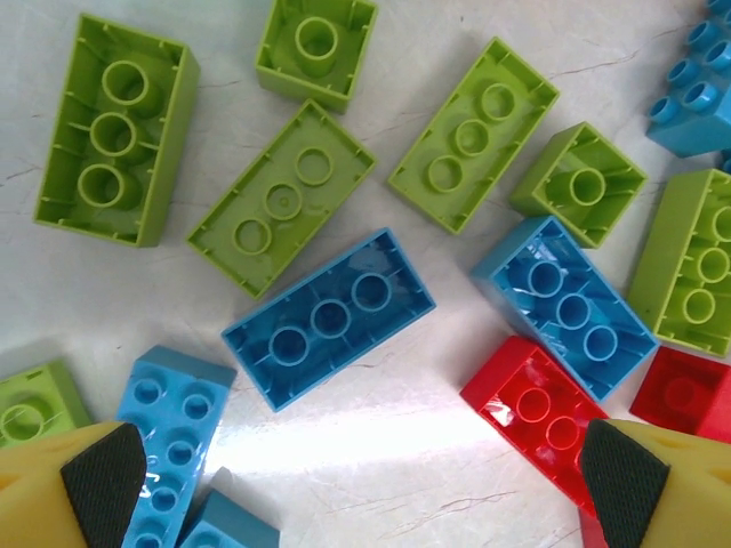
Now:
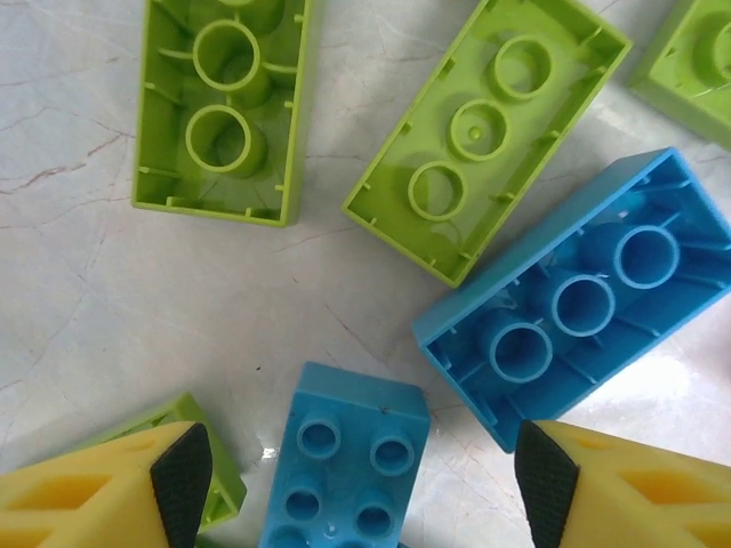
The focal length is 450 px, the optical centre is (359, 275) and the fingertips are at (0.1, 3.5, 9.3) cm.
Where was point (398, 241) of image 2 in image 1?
[221, 266]
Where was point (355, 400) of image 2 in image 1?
[177, 370]
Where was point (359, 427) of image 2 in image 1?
[177, 388]
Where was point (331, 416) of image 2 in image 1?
[159, 379]
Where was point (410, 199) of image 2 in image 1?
[232, 239]
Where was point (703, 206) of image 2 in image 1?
[405, 264]
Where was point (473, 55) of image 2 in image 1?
[283, 153]
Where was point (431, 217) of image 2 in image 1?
[245, 252]
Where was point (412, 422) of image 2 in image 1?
[215, 388]
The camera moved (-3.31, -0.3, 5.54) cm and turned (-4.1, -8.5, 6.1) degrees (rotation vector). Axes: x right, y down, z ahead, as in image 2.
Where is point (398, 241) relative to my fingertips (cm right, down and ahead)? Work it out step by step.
Same point in image 1: (221, 266)
Lens distortion: small
With the camera's turn undone = (221, 266) rotated by (4.1, 8.5, -6.1) degrees = (289, 245)
Parallax in x = 289 - 398 = -109 px
Pixels from centre = 289 - 359 = -70 px
Depth = (focal length * move right - pixels from centre * move ahead) / parallax = (450 * (-3.31) - (-70) * 5.54) / (-109) = (-1489.5 - (-387.8)) / (-109) = -1101.7 / (-109) = 10.1 cm
Right of the camera = (x - centre x) * depth / focal length = (398 - 359) * 10.1 / 450 = 0.9 cm
Down from the camera = (y - centre y) * depth / focal length = (241 - 275) * 10.1 / 450 = -0.8 cm
Offset = (right, down, depth) - fingertips = (0.9, -0.8, 10.1) - (0.1, 3.5, 9.3) = (0.8, -4.3, 0.8) cm
Is that point where the fingertips would close? no
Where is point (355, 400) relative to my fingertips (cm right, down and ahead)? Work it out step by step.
Same point in image 1: (177, 370)
Lens distortion: small
With the camera's turn undone = (177, 370) rotated by (4.1, 8.5, -6.1) degrees = (261, 348)
Parallax in x = 261 - 355 = -94 px
Pixels from centre = 261 - 359 = -98 px
Depth = (focal length * move right - pixels from centre * move ahead) / parallax = (450 * (-3.31) - (-98) * 5.54) / (-94) = (-1489.5 - (-542.92)) / (-94) = -946.58 / (-94) = 10.1 cm
Right of the camera = (x - centre x) * depth / focal length = (355 - 359) * 10.1 / 450 = -0.1 cm
Down from the camera = (y - centre y) * depth / focal length = (400 - 275) * 10.1 / 450 = 2.8 cm
Offset = (right, down, depth) - fingertips = (-0.1, 2.8, 10.1) - (0.1, 3.5, 9.3) = (-0.2, -0.7, 0.8) cm
Is that point where the fingertips would close? maybe
